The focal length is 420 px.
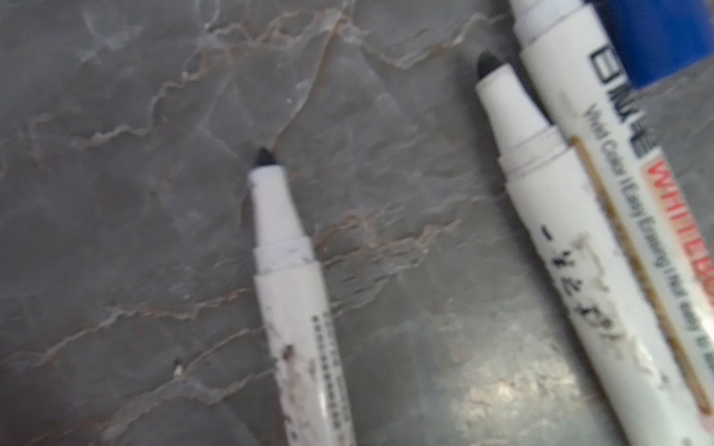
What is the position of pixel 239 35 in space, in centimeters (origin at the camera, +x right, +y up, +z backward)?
(-2.6, 3.7, -9.4)

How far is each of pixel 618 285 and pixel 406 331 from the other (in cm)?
4.1

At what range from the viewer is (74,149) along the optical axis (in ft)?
0.301

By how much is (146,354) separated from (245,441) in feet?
0.096

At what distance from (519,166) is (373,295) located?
3.8cm

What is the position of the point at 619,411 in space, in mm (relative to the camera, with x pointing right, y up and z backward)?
(53, -36, -86)

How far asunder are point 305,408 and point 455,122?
6.3cm

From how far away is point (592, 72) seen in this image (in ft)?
0.273

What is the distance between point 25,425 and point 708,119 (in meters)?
0.164

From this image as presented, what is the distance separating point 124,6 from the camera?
93mm

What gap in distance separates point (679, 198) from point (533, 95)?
33 mm

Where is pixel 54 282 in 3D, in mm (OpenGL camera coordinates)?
(-69, -13, -91)

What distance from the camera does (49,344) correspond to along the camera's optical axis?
0.296 feet

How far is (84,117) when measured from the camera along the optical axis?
0.092 m

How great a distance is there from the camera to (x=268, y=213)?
0.083 meters

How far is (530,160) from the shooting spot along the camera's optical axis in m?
0.084

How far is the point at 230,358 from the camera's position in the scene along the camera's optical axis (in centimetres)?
9.2

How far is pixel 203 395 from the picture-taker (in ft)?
0.299
